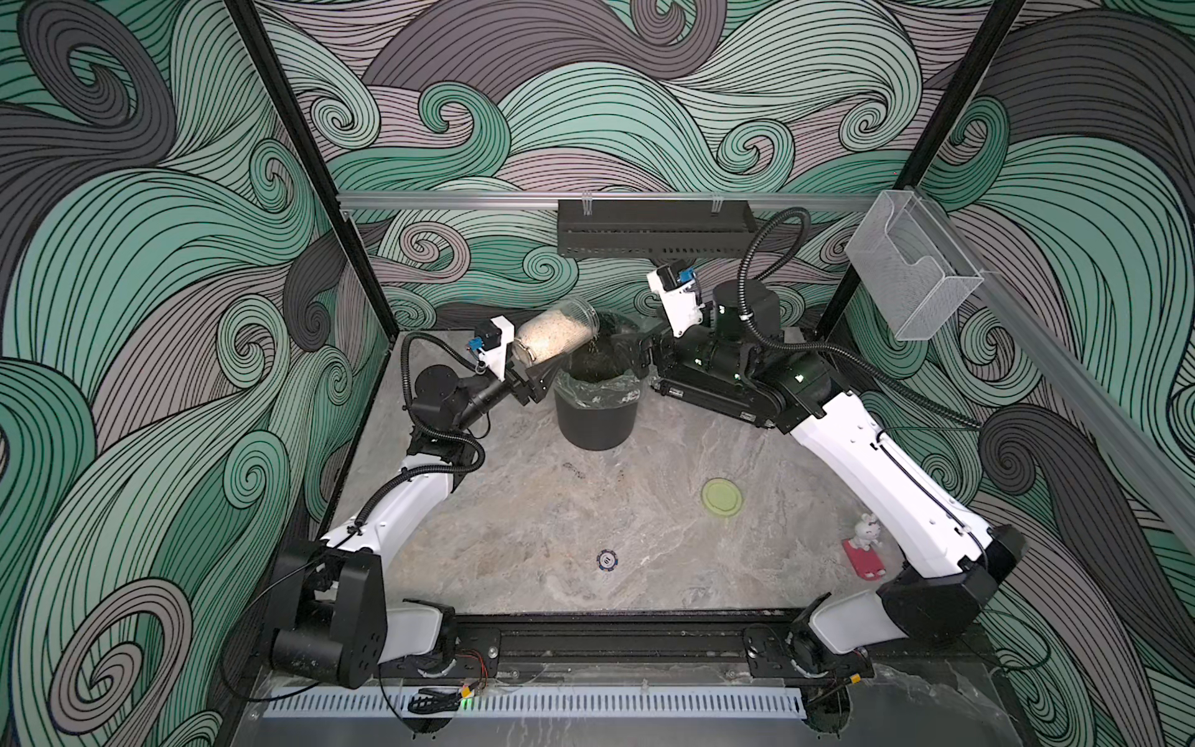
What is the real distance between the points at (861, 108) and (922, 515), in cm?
78.6
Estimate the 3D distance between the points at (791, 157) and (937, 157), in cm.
26.6
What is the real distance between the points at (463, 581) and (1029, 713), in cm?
92.6
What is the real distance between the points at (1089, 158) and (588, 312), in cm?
71.2
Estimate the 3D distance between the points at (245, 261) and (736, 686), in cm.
105.2
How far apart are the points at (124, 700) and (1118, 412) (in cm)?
128.2
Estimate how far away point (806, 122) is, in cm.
86.8
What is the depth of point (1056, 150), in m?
0.666
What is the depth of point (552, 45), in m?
0.783
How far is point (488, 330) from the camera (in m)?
0.615
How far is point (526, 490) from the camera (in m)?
0.941
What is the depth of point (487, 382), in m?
0.671
